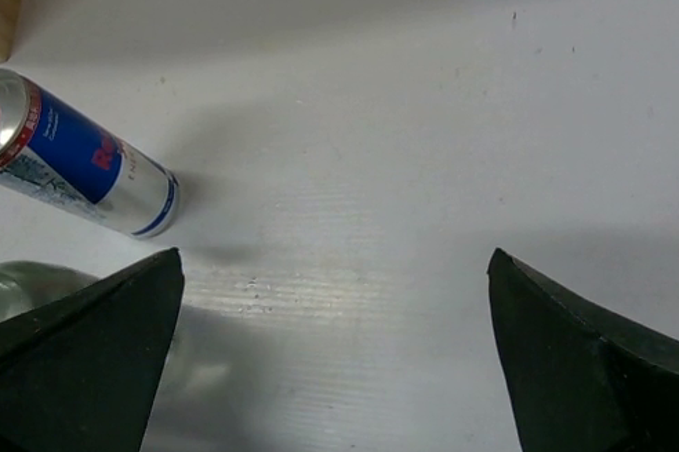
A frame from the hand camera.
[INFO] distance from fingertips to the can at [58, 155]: 188 millimeters.
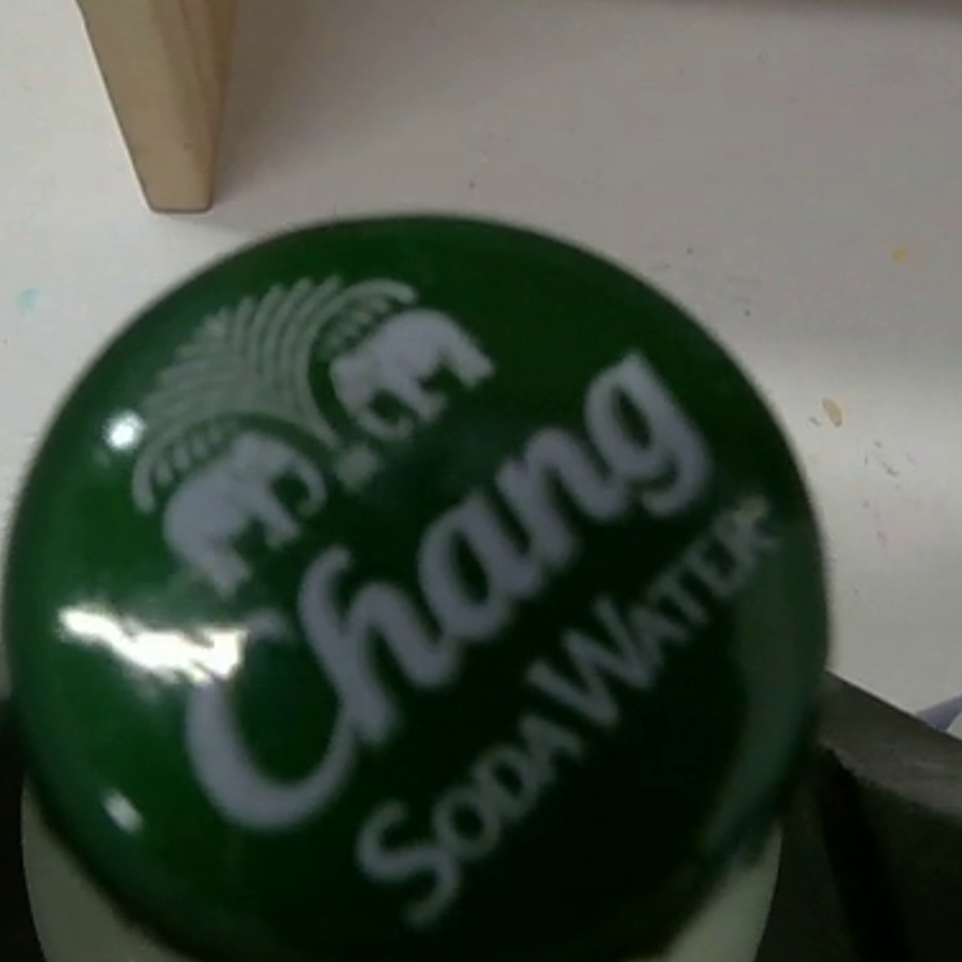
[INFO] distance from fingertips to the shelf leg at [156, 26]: 121 millimeters.
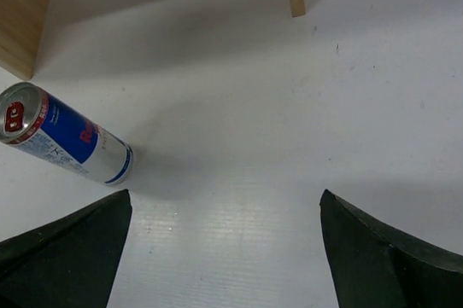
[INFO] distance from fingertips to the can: 192 millimeters.
